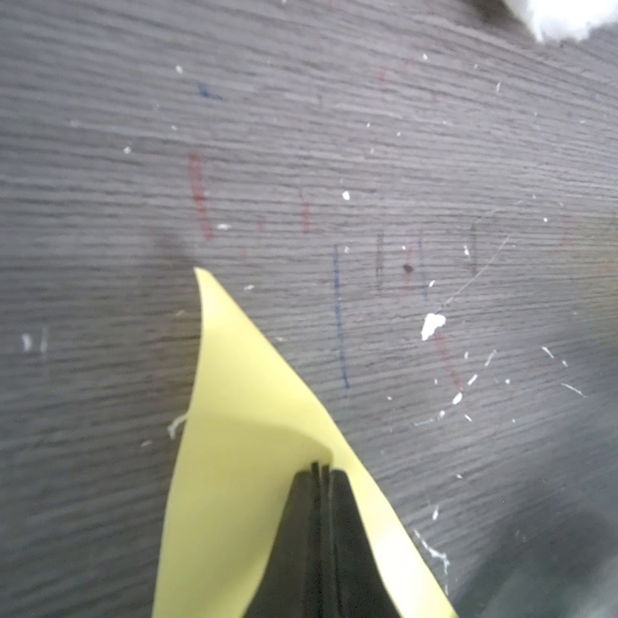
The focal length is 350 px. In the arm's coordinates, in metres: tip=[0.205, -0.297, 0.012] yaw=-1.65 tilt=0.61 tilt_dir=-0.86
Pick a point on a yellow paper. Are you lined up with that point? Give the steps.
Yellow paper: at (237, 408)
Spot straight below the gripper: (306, 492)
Offset right in the picture ≈ -0.020 m
Offset up in the picture ≈ 0.025 m
Picture right, in the arm's axes = (cos(yaw), sin(yaw)) = (cos(-1.65), sin(-1.65)) = (-0.079, -0.997)
Picture up, in the arm's axes = (-sin(yaw), cos(yaw)) = (0.997, -0.079)
Move = offset right · picture right + offset up · picture up = -0.020 · (-0.079, -0.997) + 0.025 · (0.997, -0.079) = (0.027, 0.018) m
New position = tip + move = (0.205, -0.297) + (0.027, 0.018) = (0.232, -0.279) m
Distance to move = √(0.027² + 0.018²) = 0.032 m
Lined up (within 0.02 m)? 0.032 ≥ 0.02, so no
